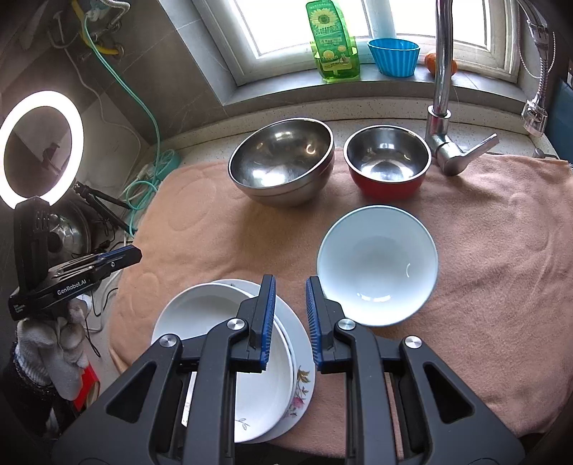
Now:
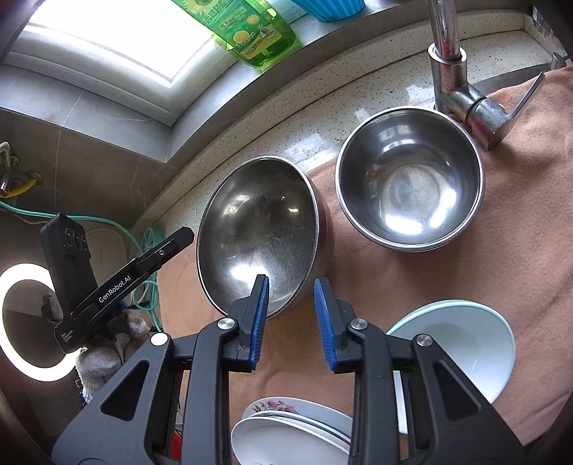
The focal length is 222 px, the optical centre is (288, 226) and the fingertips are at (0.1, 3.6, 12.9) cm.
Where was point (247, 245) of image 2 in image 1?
[271, 162]
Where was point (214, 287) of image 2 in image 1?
[238, 171]
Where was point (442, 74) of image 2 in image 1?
[431, 122]
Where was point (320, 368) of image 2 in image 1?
[277, 269]
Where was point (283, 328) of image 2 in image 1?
[261, 231]
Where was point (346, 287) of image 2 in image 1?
[323, 213]
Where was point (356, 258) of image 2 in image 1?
[336, 199]
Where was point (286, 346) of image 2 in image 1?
[257, 246]
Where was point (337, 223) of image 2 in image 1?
[332, 178]
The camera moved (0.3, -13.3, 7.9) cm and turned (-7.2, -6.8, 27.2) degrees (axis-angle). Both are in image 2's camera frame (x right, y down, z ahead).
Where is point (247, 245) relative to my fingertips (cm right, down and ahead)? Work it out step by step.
Match in image 1: (271, 162)
Lens distortion: small
With the camera's turn undone = (271, 162) rotated by (7.2, 6.8, -27.2) degrees = (261, 142)
Disparity in y = 142 - 245 = -103 px
Pixels from centre = 142 - 226 = -84 px
Depth = (focal length * move down - pixels from centre * move ahead) / disparity = (222 * (-13.3) - (-84) * 7.9) / (-103) = (-2952.6 - (-663.6)) / (-103) = -2289 / (-103) = 22.2 cm
Right of the camera = (x - centre x) * depth / focal length = (247 - 288) * 22.2 / 222 = -4.1 cm
Down from the camera = (y - centre y) * depth / focal length = (245 - 226) * 22.2 / 222 = 1.9 cm
Offset = (right, down, depth) - fingertips = (-4.1, 1.9, 22.2) - (0.1, 3.6, 12.9) = (-4.2, -1.7, 9.3) cm
If I closed now, would that point be between the fingertips? no
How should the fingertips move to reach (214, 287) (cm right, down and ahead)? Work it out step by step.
Match in image 1: (238, 171)
Lens distortion: small
With the camera's turn undone = (238, 171) rotated by (7.2, 6.8, -27.2) degrees = (237, 167)
Disparity in y = 167 - 287 = -120 px
Pixels from centre = 167 - 226 = -59 px
Depth = (focal length * move down - pixels from centre * move ahead) / disparity = (222 * (-13.3) - (-59) * 7.9) / (-120) = (-2952.6 - (-466.1)) / (-120) = -2486.5 / (-120) = 20.7 cm
Right of the camera: about -7.3 cm
Down from the camera: about 6.0 cm
Offset = (right, down, depth) - fingertips = (-7.3, 6.0, 20.7) - (0.1, 3.6, 12.9) = (-7.4, 2.4, 7.8) cm
If I closed now, would that point be between the fingertips? no
